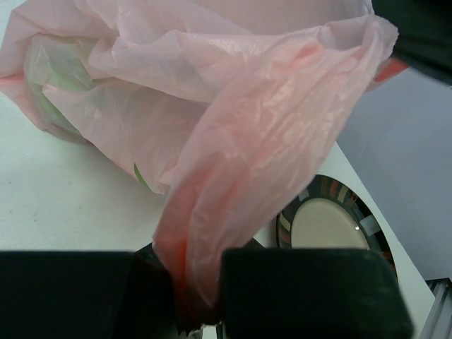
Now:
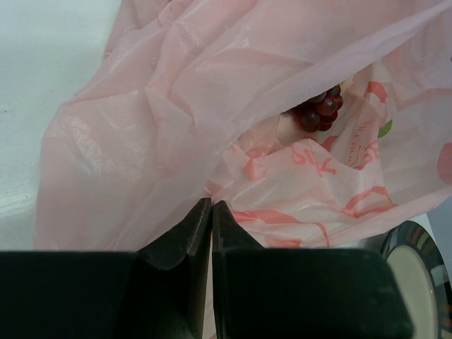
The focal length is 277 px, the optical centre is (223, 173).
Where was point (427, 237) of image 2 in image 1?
[347, 190]
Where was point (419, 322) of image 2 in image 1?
hidden
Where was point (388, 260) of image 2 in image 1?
[299, 210]
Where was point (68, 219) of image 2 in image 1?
out of view
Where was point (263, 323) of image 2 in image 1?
on the gripper
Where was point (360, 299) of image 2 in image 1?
on the gripper
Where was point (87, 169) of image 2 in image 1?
out of view
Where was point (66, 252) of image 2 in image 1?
on the gripper
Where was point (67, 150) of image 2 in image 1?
out of view
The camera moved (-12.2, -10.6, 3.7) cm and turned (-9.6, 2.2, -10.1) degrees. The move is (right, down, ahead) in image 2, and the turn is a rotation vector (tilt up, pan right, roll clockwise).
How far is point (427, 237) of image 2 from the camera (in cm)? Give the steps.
In image 1: (347, 190)
Lens distortion: small
Without the rotation = (347, 190) rotated by (9.6, -2.2, 10.1) degrees = (333, 164)
Disparity in x = 333 - 427 = -94 px
Pixels from centre = 333 - 223 = 110 px
Depth = (focal length × move right - pixels from centre × move ahead) / disparity = (277 × (-12.2) - 110 × 3.7) / (-94) = (-3379.4 - 407) / (-94) = -3786.4 / (-94) = 40.3 cm
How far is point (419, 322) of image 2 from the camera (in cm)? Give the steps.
In image 1: hidden, so can't triangulate
Depth ≈ 36.1 cm
